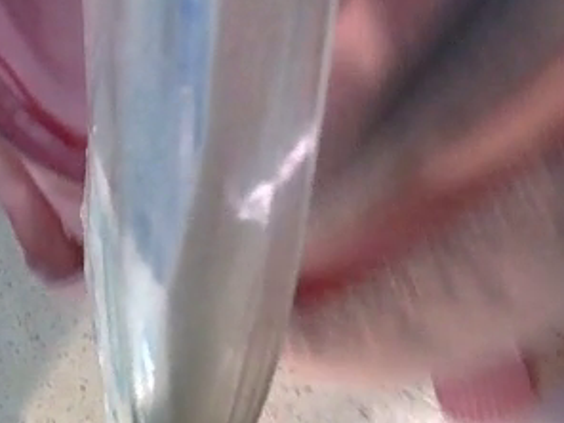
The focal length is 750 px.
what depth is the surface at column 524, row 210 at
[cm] 20.4 cm.
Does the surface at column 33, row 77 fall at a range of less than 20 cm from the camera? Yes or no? No.
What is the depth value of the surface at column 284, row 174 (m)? 0.088 m.
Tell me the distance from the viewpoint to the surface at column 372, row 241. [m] 0.232 m.
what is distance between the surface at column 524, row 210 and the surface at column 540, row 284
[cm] 1.9 cm.
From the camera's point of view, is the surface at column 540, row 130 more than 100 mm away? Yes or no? Yes.
